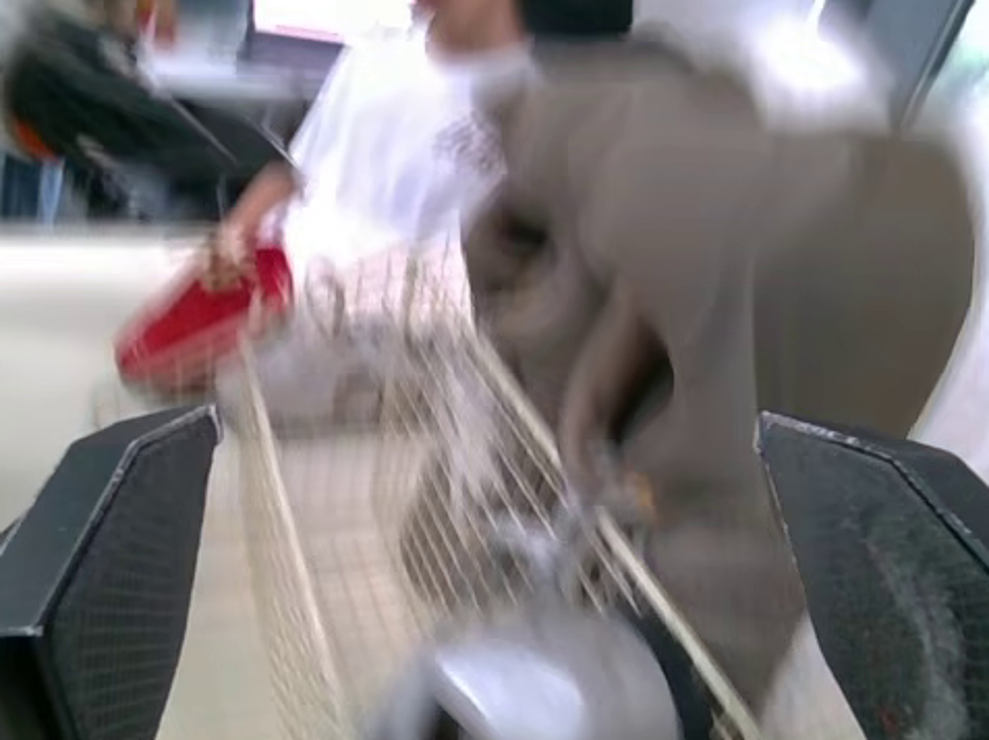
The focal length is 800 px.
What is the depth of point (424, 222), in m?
0.85
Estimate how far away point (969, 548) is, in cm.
6.7
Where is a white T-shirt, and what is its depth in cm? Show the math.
Location: (397, 152)
Endpoints: (386, 244), (425, 32)
Apparent size = sqrt((425 - 386)^2 + (244 - 32)^2) = 216 px
Real size: about 23.0 cm
Depth = focal length * real size / apparent size = 800 * 23.0 / 216 = 85.2 cm
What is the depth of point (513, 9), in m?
0.83
